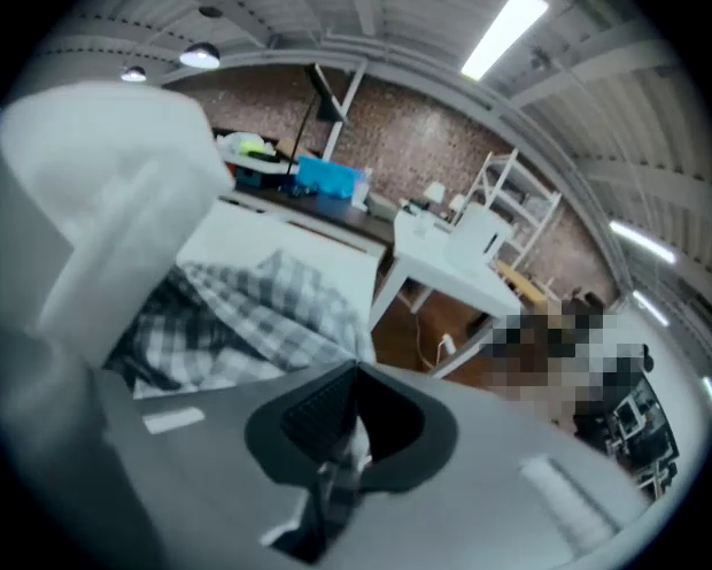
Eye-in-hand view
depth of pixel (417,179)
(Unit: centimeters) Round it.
Roughly 219 centimeters.
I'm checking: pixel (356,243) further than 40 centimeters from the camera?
yes
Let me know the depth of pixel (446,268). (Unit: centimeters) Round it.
52 centimeters.
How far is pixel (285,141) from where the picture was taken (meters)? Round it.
About 0.80 meters.
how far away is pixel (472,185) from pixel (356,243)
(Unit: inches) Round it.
~102 inches
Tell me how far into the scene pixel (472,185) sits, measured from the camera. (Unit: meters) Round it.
Estimated at 2.04 meters.
